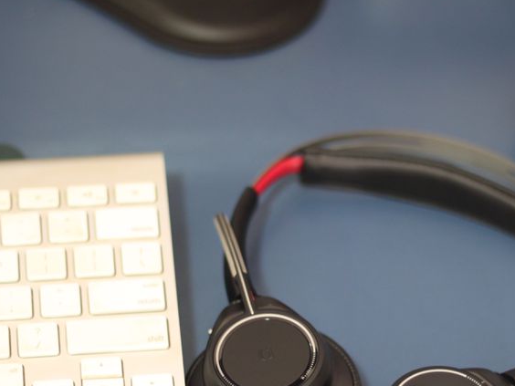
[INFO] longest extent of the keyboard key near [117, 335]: 42 mm
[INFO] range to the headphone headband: 708 mm
